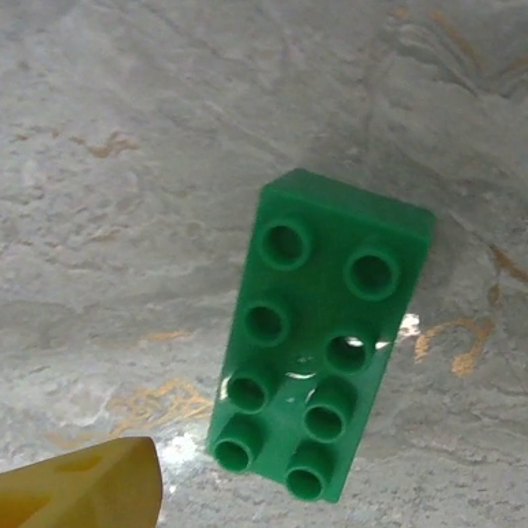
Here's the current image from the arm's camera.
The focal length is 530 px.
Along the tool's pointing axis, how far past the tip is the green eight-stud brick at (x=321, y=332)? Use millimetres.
18 millimetres
